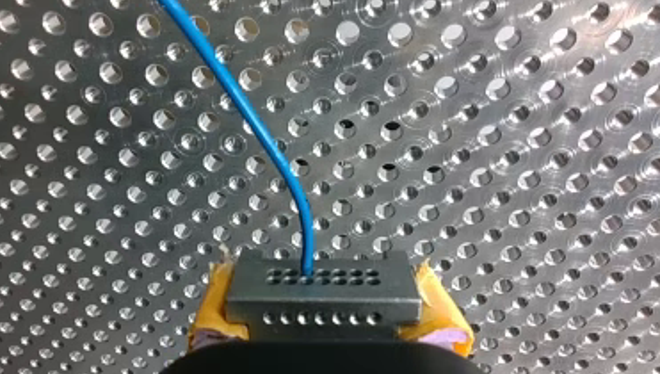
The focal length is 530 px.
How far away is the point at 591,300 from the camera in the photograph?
0.266 meters

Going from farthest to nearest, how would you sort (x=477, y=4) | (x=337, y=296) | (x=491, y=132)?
(x=491, y=132)
(x=477, y=4)
(x=337, y=296)

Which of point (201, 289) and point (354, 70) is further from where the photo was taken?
point (201, 289)

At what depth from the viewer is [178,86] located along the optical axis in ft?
0.749

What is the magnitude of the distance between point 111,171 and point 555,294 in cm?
22.6

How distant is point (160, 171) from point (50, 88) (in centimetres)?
5.9

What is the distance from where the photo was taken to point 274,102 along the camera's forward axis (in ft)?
0.758

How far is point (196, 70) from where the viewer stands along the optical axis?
224 mm

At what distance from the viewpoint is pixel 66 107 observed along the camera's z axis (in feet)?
0.782

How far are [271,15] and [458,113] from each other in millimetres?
85

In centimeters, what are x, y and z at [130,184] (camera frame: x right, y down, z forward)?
(-9.6, -0.1, 25.6)

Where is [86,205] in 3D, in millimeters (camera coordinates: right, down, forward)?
(-124, 10, 270)

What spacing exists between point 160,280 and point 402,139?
0.152 meters

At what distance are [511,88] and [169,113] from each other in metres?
0.144

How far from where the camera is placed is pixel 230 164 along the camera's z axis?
0.246m

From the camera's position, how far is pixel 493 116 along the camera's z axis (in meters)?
0.223

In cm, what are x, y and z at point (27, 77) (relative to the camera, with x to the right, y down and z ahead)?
(-13.2, -4.8, 23.3)

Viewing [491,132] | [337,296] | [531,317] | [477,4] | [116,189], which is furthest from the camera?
[531,317]

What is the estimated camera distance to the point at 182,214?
0.262 meters

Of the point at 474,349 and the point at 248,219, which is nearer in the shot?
the point at 248,219

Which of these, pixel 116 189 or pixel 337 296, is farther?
pixel 116 189

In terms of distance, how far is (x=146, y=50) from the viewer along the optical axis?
22.2 cm

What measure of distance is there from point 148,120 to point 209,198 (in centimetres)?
4.6
